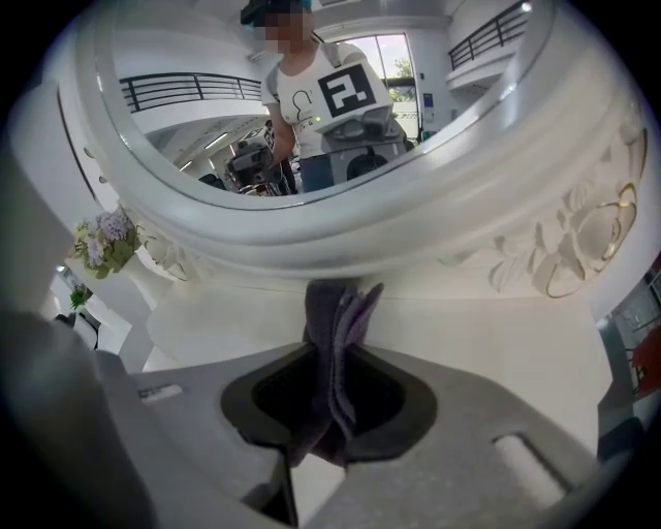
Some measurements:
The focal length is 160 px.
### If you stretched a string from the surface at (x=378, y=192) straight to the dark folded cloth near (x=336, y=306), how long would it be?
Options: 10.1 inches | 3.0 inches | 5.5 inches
3.0 inches

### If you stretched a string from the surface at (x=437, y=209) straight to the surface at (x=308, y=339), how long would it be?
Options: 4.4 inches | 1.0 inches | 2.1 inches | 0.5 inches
4.4 inches

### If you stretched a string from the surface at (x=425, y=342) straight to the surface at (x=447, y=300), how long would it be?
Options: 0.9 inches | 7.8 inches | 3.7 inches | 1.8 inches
1.8 inches

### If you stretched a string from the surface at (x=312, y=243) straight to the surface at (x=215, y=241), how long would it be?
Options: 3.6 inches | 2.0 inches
3.6 inches

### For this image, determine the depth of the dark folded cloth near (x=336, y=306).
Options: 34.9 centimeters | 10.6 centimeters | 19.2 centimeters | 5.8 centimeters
10.6 centimeters

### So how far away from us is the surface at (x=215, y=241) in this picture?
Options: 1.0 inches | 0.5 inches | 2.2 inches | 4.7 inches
4.7 inches

